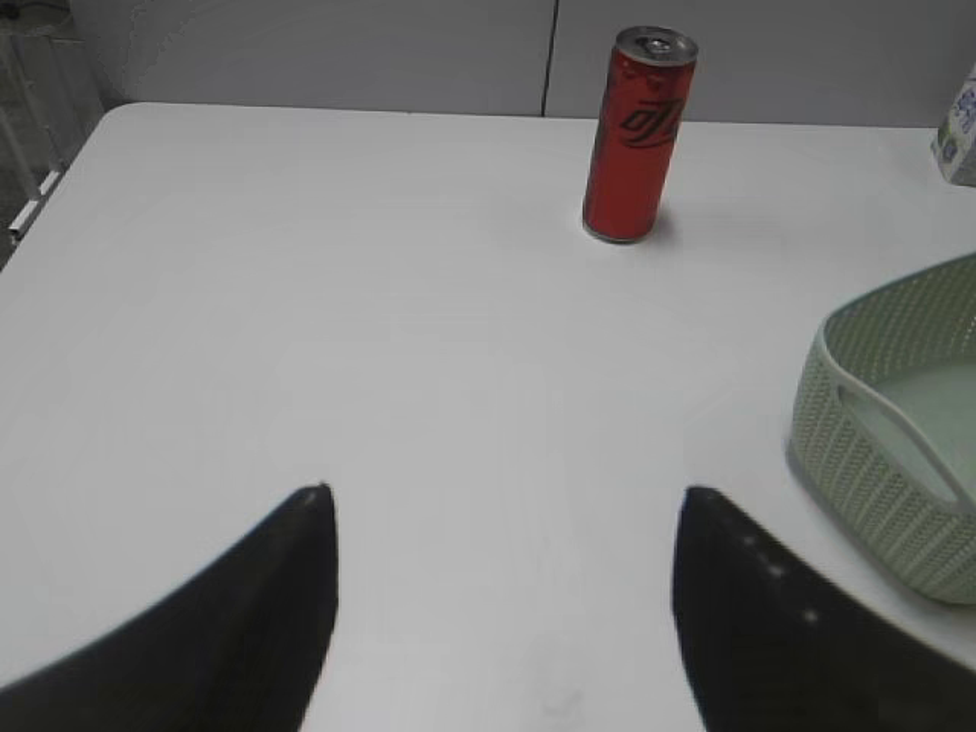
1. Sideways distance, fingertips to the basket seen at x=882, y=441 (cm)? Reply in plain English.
Lining my fingers up with the basket seen at x=882, y=441 takes a sideways move of 18.0 cm right.
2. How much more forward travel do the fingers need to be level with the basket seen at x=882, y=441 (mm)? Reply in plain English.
Along where the gripper points, the separation between its tips and the basket seen at x=882, y=441 is 218 mm.
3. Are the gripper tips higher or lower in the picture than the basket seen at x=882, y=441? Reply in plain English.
In the picture, the gripper tips appear lower than the basket seen at x=882, y=441.
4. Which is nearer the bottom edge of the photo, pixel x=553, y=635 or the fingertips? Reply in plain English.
Pixel x=553, y=635 is nearer the bottom of the photo than the fingertips.
